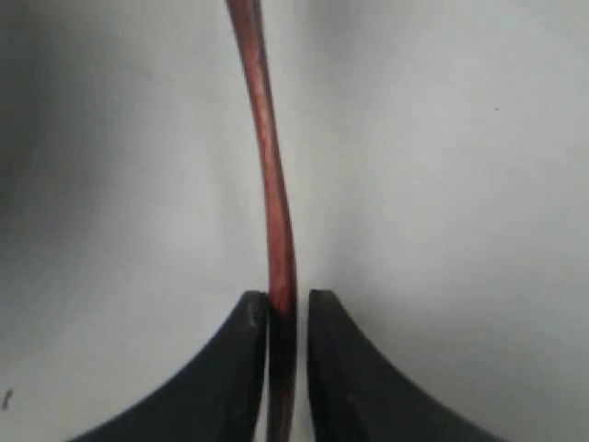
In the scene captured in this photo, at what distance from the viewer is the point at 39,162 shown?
0.12m

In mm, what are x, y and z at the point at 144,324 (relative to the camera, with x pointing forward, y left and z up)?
(132, 43, -35)

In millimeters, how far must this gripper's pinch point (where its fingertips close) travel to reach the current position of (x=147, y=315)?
43

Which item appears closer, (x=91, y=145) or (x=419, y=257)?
(x=91, y=145)

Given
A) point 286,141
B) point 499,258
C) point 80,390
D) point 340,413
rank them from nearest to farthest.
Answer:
point 340,413 < point 80,390 < point 286,141 < point 499,258

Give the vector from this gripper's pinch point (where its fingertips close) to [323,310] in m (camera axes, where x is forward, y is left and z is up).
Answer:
(-0.017, -0.007, 0.007)

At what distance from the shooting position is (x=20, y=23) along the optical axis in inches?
4.77

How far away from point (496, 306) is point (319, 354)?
0.367 ft

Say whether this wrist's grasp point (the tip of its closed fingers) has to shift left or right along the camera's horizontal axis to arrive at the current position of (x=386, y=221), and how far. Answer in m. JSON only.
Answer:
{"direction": "right", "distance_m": 0.034}

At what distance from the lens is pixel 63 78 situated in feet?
0.41

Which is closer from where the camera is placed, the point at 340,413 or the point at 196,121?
the point at 340,413

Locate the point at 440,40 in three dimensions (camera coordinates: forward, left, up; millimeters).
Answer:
(170, -55, 60)

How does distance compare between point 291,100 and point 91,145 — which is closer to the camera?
point 91,145

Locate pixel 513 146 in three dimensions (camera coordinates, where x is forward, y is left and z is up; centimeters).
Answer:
(18.3, -8.8, 2.2)

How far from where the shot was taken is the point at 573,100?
7.69 inches

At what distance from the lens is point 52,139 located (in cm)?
12.4

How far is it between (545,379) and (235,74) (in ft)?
0.57

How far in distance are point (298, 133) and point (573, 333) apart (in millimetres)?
149

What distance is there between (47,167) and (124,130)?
2.2 cm

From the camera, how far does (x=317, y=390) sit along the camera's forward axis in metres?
0.10

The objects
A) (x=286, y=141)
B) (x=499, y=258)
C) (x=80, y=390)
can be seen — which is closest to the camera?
(x=80, y=390)

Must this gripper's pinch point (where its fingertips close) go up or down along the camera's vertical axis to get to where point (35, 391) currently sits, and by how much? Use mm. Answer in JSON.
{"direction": "down", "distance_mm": 19}

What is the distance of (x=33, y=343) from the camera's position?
122 millimetres

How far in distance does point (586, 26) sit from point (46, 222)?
0.22m

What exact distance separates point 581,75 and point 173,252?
0.18 meters

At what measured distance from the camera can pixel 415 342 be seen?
6.52 inches

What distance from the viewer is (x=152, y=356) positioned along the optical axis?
13.3 cm
